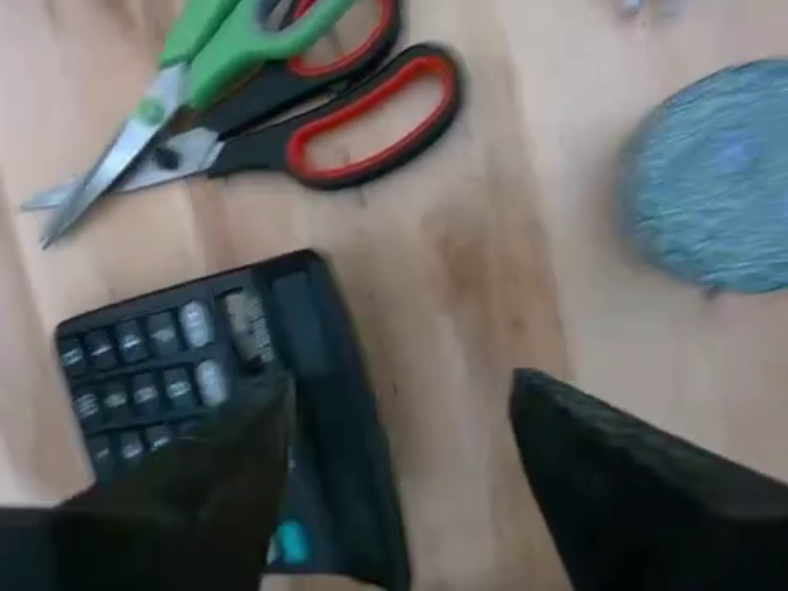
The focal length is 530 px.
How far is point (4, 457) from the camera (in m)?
0.26
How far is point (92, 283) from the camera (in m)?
0.23
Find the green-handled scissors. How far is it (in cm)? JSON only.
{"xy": [233, 48], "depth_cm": 18.8}
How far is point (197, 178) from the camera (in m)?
0.21
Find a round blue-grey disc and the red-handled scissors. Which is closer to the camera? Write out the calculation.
Round blue-grey disc: at (751, 173), depth: about 13.9 cm
Red-handled scissors: at (365, 122), depth: about 19.6 cm
Depths: 13.9 < 19.6
Closer: round blue-grey disc
